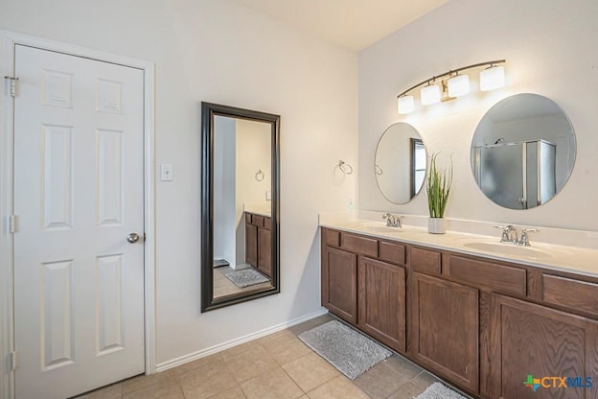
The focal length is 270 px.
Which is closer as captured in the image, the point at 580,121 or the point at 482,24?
the point at 580,121

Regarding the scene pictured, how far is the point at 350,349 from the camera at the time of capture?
207 centimetres

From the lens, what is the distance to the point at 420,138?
2374mm

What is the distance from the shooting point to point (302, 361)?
6.43 feet

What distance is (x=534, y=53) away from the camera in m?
1.72

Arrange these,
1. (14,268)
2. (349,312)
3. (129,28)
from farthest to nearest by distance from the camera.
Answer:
1. (349,312)
2. (129,28)
3. (14,268)

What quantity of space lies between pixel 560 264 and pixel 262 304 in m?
1.92

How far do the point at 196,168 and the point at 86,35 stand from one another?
97 cm

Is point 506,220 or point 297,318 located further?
point 297,318

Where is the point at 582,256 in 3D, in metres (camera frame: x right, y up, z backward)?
(1.44, -0.29, -1.39)

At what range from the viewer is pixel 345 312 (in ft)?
7.83

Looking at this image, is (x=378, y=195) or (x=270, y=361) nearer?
(x=270, y=361)

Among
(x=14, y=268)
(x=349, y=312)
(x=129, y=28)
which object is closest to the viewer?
(x=14, y=268)

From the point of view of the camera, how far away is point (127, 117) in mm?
1721

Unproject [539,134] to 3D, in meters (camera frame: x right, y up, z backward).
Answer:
(1.52, 0.41, -1.73)

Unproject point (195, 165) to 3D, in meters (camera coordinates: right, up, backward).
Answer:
(-0.74, 0.24, -1.95)

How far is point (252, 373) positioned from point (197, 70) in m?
2.13

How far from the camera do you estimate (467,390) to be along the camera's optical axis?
158cm

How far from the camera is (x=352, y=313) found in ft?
7.59

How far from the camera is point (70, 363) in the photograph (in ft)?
5.25

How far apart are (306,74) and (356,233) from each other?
1.51 m

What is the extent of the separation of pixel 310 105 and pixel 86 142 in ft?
5.67

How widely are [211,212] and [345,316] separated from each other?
145 centimetres
